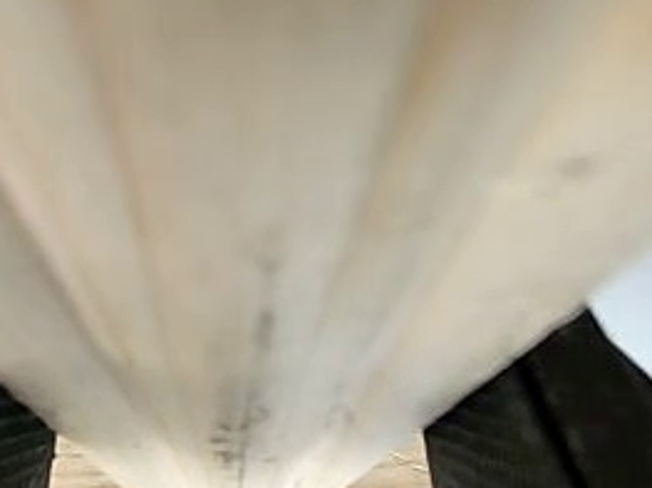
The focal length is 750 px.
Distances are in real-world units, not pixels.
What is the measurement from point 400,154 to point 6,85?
25mm

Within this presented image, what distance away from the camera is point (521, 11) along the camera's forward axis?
0.041 meters

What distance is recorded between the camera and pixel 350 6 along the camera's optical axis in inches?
1.57

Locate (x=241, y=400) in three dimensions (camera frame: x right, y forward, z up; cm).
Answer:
(-0.8, 6.8, -1.4)

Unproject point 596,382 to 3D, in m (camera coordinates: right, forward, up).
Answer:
(0.022, 0.067, -0.011)

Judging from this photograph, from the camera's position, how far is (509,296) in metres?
0.063

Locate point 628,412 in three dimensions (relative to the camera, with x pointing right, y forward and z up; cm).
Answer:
(2.4, 6.6, -1.3)

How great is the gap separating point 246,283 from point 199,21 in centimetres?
2.3

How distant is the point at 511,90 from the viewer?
45 millimetres

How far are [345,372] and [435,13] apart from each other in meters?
0.035

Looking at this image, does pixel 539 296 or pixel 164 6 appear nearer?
pixel 164 6

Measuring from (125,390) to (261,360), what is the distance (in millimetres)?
14

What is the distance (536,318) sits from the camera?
0.217 ft

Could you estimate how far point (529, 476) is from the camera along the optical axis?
0.220 ft

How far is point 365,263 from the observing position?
0.056 meters

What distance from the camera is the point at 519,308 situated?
0.064 metres

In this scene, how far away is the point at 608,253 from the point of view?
60mm

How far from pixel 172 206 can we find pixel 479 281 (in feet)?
0.081
